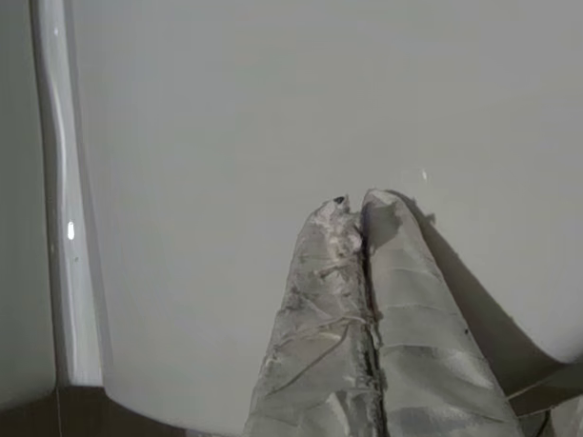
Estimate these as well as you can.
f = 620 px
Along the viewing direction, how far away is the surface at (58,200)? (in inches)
Approx. 20.4 in
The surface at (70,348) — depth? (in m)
Approx. 0.515 m
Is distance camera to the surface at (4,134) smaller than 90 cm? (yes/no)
Yes
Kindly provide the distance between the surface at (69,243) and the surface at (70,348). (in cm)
Approx. 8.9 cm
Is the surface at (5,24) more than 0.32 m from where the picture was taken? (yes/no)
Yes
